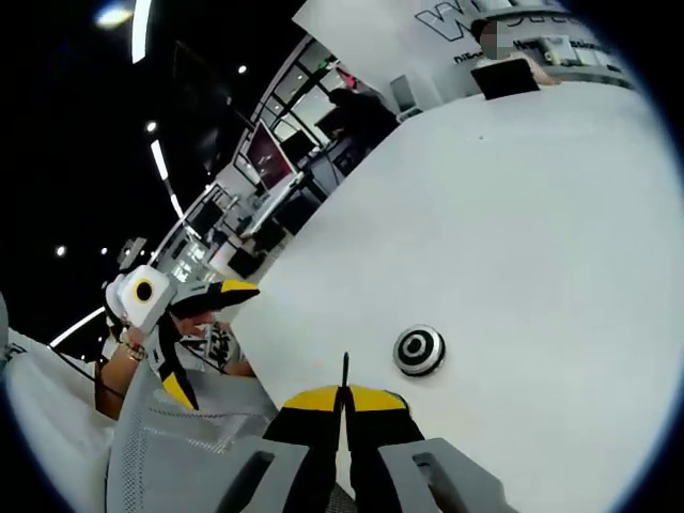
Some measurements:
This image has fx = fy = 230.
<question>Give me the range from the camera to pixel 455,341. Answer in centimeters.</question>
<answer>16.5 cm</answer>
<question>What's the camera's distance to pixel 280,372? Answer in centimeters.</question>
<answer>28.2 cm</answer>
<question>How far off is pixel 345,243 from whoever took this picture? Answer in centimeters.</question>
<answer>40.5 cm</answer>
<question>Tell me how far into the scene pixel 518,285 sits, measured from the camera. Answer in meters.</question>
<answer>0.152 m</answer>
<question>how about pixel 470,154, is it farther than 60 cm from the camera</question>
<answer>no</answer>
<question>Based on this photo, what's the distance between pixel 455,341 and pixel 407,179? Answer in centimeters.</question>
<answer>36.3 cm</answer>
